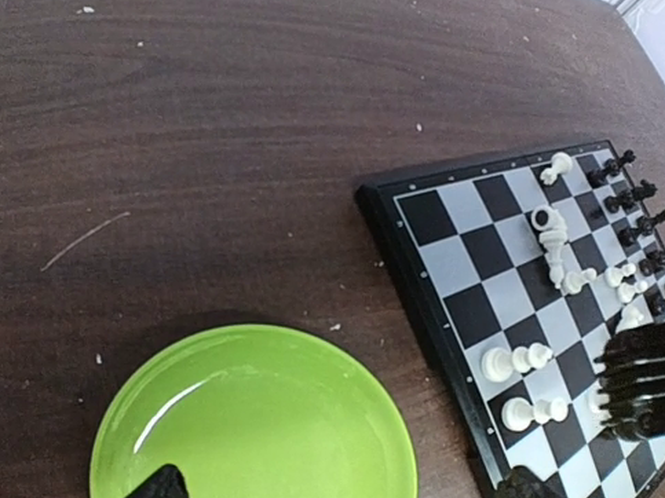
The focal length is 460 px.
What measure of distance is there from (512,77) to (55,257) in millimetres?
391

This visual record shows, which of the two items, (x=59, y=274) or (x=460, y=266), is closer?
(x=59, y=274)

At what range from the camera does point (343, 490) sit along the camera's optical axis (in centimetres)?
20.7

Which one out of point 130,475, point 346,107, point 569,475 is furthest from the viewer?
point 346,107

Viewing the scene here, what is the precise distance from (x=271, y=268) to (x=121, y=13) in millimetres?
212

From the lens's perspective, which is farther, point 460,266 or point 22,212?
point 460,266

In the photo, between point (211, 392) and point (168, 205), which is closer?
point (211, 392)

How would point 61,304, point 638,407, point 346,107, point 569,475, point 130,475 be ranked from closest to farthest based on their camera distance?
point 638,407 < point 130,475 < point 61,304 < point 569,475 < point 346,107

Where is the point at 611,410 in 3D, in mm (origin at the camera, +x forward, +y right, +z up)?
(115, 83, -48)

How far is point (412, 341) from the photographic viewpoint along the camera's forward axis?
254 mm

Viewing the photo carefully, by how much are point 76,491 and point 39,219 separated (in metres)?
0.137

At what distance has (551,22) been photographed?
47.2cm

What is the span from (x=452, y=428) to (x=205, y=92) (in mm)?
248

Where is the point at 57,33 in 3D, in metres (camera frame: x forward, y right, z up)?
(0.251, -0.185, 0.144)

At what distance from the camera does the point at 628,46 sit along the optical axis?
0.551 m

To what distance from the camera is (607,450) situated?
0.827 ft

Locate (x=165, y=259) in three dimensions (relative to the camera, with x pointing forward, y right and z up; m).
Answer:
(0.226, -0.085, -0.005)

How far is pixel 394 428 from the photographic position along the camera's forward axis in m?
0.214

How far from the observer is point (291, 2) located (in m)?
0.328

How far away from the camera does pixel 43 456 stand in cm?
17.0

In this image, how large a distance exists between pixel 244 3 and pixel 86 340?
0.260 metres

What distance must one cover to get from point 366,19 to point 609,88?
321 millimetres

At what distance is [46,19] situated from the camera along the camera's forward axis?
25.2 cm
